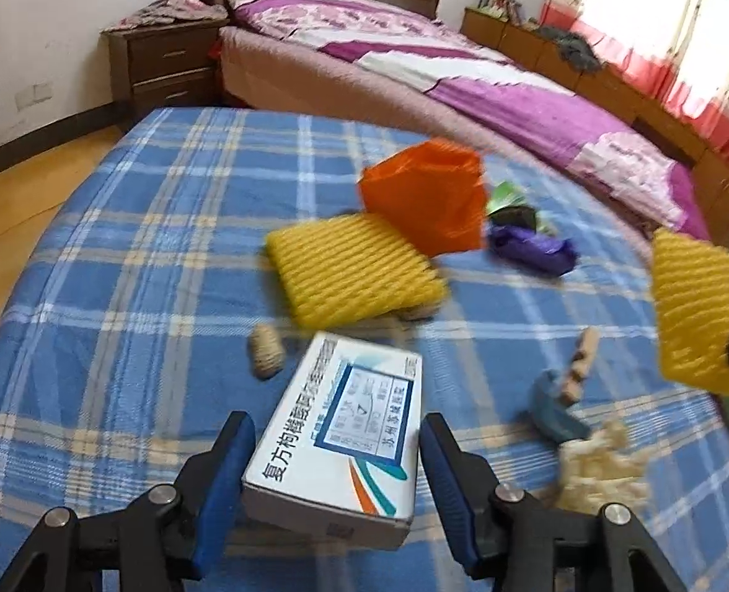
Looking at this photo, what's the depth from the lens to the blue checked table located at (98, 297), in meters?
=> It's roughly 0.171 meters from the lens.
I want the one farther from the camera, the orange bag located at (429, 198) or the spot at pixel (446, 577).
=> Farther: the orange bag located at (429, 198)
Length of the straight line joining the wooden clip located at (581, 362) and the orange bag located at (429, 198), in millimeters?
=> About 139 millimeters.
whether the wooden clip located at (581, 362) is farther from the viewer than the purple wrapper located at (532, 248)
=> no
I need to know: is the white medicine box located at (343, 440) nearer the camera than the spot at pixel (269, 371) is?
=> yes
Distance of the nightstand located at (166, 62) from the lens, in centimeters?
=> Approximately 116.4 centimeters.
